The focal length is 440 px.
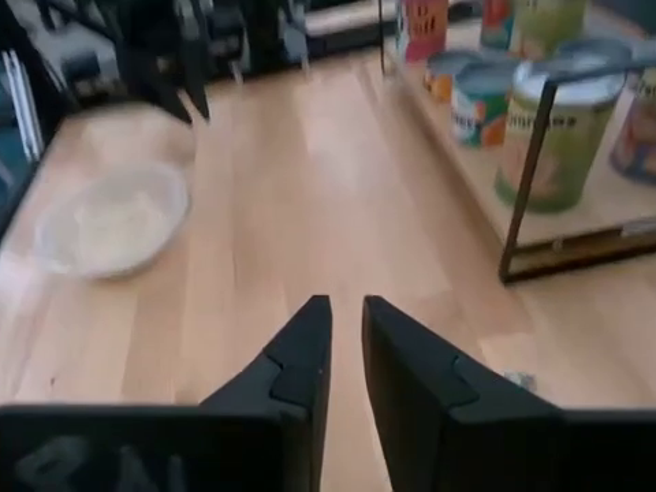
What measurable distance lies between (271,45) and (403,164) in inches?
13.35

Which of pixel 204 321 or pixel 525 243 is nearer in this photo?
pixel 525 243

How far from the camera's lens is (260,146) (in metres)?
0.562

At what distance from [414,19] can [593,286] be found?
357mm

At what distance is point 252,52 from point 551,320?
1.905ft

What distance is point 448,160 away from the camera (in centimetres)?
49.3

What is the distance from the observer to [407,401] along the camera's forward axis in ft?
0.243

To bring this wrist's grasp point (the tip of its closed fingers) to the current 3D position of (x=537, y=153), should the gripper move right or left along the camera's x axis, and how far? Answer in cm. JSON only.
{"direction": "right", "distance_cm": 12.6}

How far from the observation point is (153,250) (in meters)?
0.430

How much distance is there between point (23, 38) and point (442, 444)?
80.1cm

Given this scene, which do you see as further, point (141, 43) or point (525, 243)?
point (141, 43)

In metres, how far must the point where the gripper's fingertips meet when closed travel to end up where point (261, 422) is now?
0.077

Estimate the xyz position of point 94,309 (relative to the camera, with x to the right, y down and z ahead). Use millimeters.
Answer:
(-223, 61, 412)

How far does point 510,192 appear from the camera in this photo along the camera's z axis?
360 millimetres

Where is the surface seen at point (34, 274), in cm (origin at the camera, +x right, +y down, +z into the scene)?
(-31.3, 3.0, 45.6)

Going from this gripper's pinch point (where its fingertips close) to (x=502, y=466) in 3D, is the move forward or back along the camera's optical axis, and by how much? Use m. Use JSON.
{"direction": "back", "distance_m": 0.063}

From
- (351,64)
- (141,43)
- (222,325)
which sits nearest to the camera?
(222,325)

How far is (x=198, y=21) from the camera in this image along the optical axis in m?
0.440

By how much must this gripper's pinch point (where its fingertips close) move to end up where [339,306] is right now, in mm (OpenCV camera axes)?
(4, 33, 270)

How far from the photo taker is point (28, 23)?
63.4 cm

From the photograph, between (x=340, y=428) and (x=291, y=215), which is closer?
(x=340, y=428)

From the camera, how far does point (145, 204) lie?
19.05 inches

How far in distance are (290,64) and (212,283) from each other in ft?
1.418

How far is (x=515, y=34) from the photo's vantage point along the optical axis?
470 mm

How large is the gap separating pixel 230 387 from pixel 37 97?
78.8 cm

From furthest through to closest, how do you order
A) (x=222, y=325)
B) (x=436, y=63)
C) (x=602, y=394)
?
(x=436, y=63) → (x=222, y=325) → (x=602, y=394)

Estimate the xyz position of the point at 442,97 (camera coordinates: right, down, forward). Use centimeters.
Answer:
(12.3, -16.0, 48.4)
